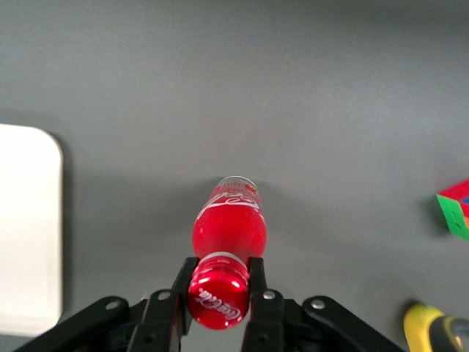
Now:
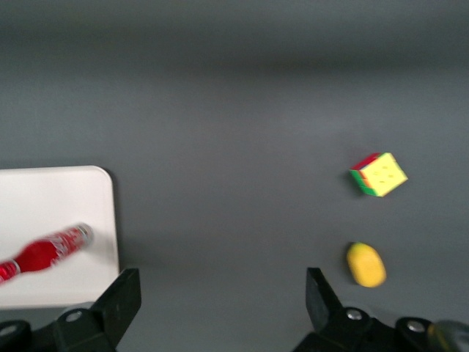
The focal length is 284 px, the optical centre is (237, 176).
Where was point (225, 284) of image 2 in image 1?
[217, 330]
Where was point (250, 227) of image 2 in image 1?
[269, 257]
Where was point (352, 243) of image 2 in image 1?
[414, 302]
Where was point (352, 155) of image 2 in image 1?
[445, 172]
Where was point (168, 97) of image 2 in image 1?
[168, 31]
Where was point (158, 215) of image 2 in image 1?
[130, 219]
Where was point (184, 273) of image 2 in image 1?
hidden
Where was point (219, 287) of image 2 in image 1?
[208, 334]
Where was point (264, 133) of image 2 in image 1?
[315, 115]
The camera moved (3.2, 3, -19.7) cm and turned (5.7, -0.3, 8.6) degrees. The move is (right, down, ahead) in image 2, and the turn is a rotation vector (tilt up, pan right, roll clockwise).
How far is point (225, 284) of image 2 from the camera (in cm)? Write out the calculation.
Same point in image 1: (217, 330)
Lens distortion: small
Corrected for the turn = (217, 330) rotated by (-5.7, 0.3, -8.6) degrees = (244, 370)
Disparity in y = 370 − 284 = 86 px
Pixels from centre = 370 − 176 = 194 px
Depth = (focal length × move down − pixels from centre × move ahead) ÷ disparity = (284 × 3 − 194 × (-19.7)) ÷ 86 = (852 − (-3821.8)) ÷ 86 = 4673.8 ÷ 86 = 54.3 cm
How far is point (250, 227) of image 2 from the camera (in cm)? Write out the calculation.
Same point in image 1: (269, 257)
Lens distortion: small
Corrected for the turn = (269, 257) rotated by (-5.7, 0.3, -8.6) degrees = (286, 282)
Disparity in y = 282 − 227 = 55 px
Pixels from centre = 282 − 176 = 106 px
Depth = (focal length × move down − pixels from centre × move ahead) ÷ disparity = (284 × 3 − 106 × (-19.7)) ÷ 55 = (852 − (-2088.2)) ÷ 55 = 2940.2 ÷ 55 = 53.5 cm
